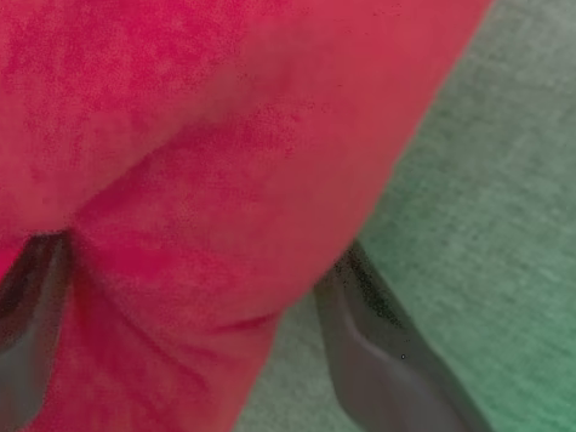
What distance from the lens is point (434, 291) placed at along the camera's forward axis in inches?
3.41

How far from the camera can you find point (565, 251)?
0.08m

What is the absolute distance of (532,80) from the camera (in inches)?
3.13

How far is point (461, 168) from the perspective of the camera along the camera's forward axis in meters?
0.08

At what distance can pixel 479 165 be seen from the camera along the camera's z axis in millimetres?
82

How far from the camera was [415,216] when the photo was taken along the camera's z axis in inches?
3.31

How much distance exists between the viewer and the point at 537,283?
8.5cm
